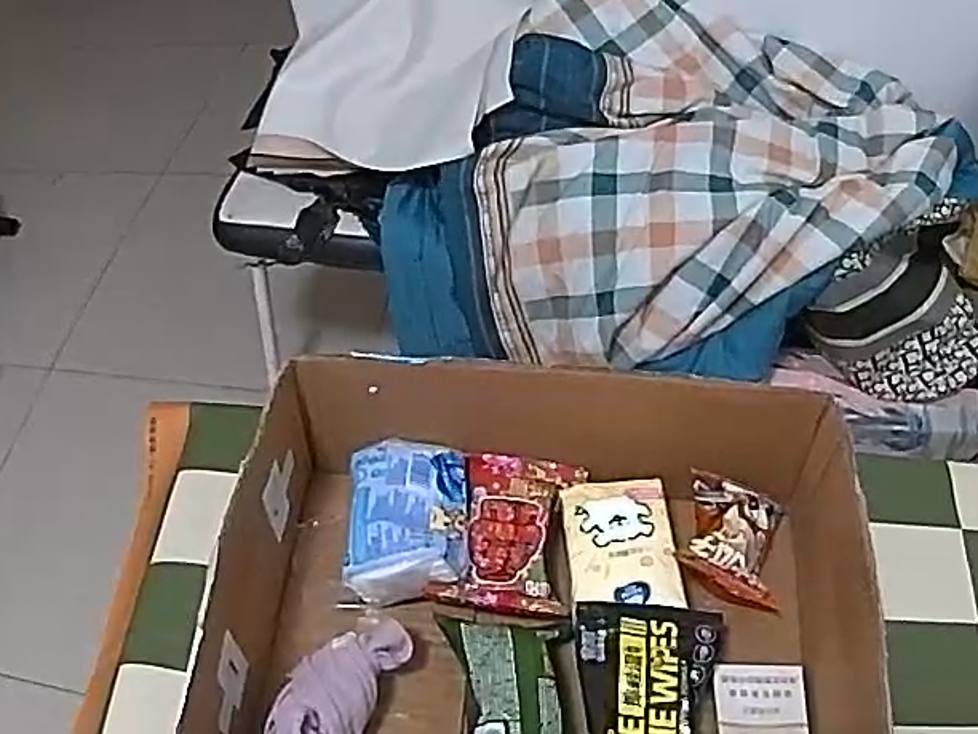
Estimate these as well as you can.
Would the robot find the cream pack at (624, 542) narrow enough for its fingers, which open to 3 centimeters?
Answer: Nope
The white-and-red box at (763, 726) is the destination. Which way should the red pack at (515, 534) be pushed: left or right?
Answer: Right
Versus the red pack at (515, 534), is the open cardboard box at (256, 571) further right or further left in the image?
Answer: Left
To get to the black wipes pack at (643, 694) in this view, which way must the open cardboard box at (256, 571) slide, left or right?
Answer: Right
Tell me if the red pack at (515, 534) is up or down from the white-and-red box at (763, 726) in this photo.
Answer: Up
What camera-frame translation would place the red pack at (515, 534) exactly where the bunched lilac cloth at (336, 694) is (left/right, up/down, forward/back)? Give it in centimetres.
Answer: Left: 9.4 centimeters, down: 7.8 centimeters, back: 8.1 centimeters
